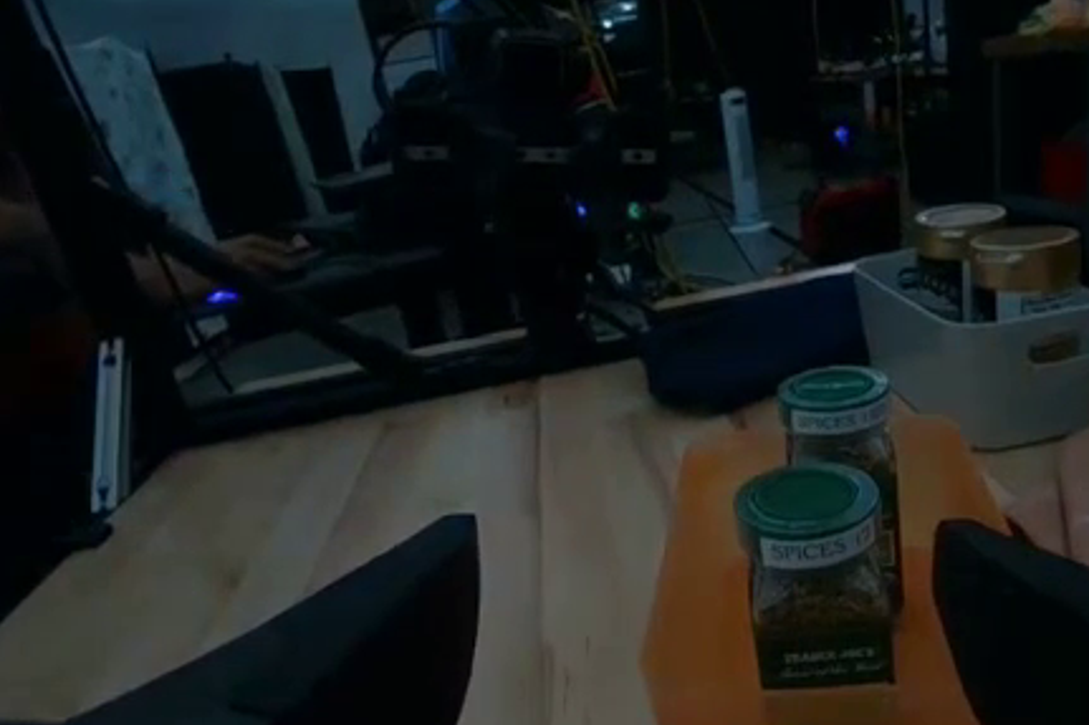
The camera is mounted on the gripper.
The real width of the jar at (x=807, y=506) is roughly 3.7 cm.
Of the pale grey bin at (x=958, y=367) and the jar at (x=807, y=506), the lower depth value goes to the jar.
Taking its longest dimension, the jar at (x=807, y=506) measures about 6.8 cm.
